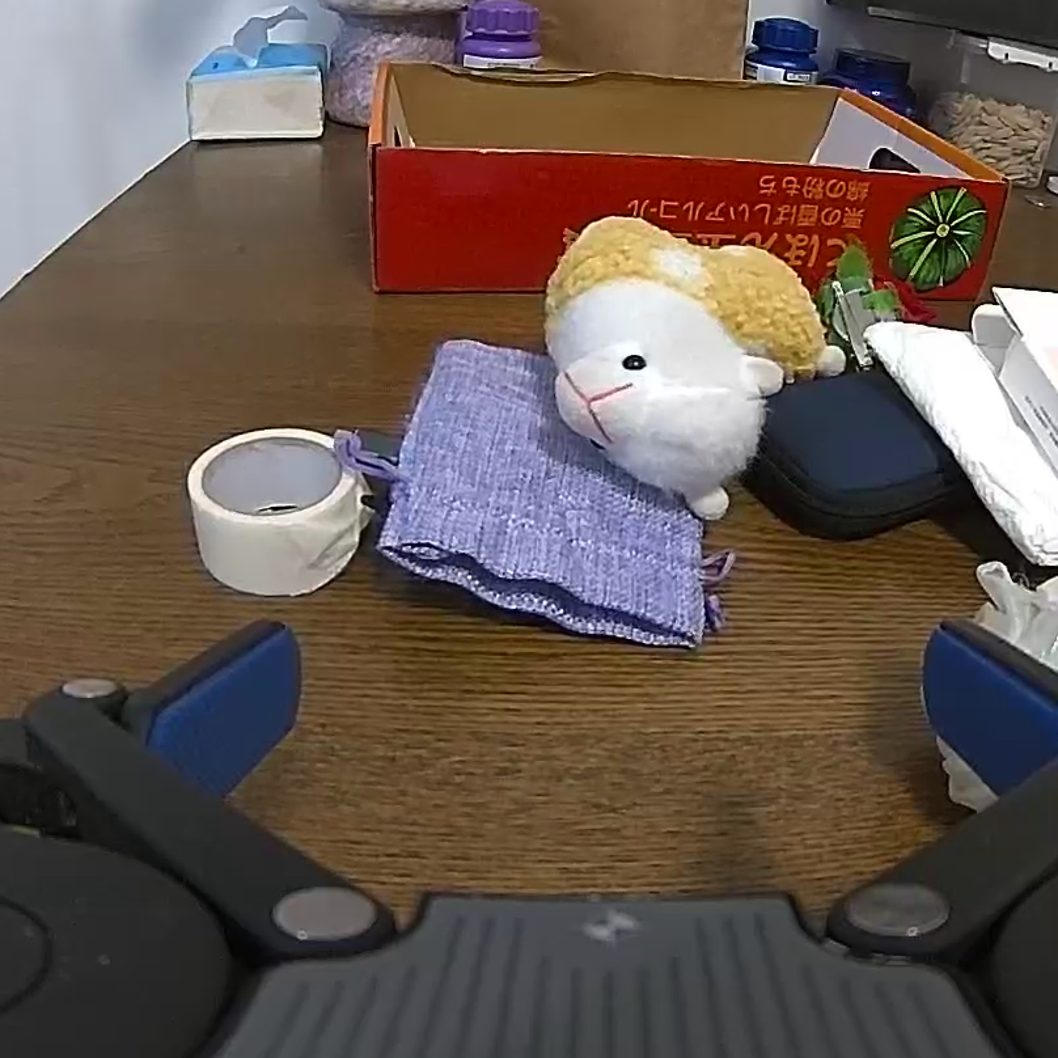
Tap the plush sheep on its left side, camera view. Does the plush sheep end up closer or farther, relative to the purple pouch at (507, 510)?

Farther.

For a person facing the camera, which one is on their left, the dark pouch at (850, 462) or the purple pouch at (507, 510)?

The dark pouch.

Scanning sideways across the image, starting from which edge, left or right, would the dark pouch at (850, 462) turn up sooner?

Right.

